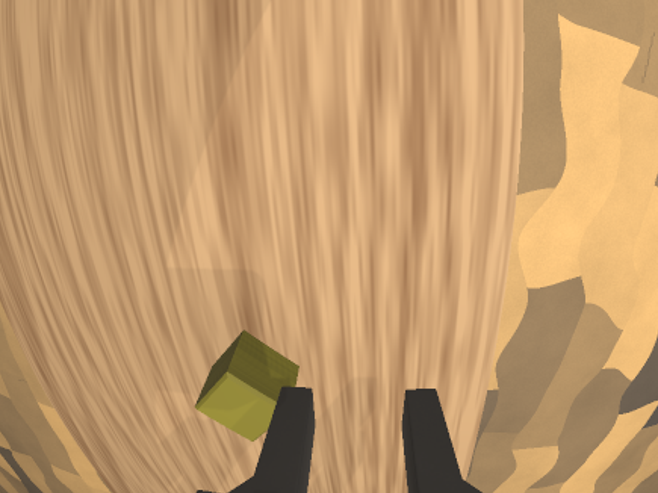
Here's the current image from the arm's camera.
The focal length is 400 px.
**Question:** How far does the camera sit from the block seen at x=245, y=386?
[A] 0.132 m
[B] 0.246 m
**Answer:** A

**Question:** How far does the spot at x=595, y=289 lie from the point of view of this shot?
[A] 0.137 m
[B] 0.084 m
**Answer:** A

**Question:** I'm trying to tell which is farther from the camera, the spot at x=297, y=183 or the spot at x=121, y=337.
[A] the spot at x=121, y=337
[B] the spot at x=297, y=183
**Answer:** A

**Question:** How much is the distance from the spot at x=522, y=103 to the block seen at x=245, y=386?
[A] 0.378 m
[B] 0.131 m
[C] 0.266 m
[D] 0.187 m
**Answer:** B

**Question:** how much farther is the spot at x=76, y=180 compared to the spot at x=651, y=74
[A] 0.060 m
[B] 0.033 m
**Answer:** B

